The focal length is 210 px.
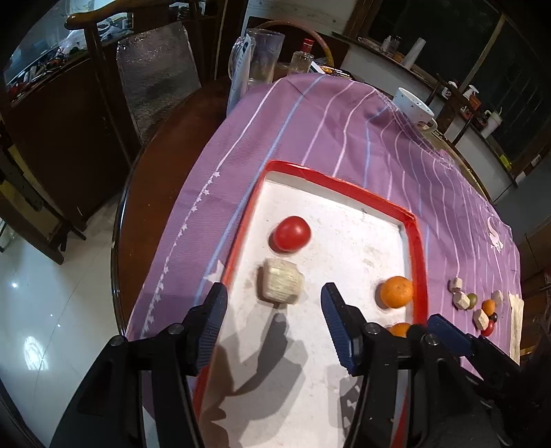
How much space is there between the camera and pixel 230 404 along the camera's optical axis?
12.5cm

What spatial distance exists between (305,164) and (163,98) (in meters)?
0.450

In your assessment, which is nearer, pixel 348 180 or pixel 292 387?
pixel 292 387

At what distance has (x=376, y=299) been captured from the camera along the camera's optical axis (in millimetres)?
195

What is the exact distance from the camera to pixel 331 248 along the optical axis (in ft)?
0.692

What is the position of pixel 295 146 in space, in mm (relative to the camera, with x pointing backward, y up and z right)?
(-246, 105, 26)

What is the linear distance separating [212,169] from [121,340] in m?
0.192

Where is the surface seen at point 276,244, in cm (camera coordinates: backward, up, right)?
(-18.5, -1.1, 0.2)

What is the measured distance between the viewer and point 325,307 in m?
0.103

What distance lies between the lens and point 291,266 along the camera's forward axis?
0.532 feet

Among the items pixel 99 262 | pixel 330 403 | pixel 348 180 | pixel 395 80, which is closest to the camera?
pixel 330 403

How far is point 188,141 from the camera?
279mm

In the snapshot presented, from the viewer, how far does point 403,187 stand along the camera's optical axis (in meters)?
0.284

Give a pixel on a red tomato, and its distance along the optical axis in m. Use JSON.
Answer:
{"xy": [289, 238], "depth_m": 0.180}

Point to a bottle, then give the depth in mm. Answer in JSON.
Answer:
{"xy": [303, 57], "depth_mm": 404}

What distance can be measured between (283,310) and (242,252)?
0.063 meters

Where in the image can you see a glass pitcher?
[263, 57]

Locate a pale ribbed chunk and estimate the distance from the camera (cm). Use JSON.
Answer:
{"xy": [281, 286], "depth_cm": 15.3}

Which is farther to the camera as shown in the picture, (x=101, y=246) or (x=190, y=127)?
(x=101, y=246)

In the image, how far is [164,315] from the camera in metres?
0.158

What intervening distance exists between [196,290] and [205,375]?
0.073 metres
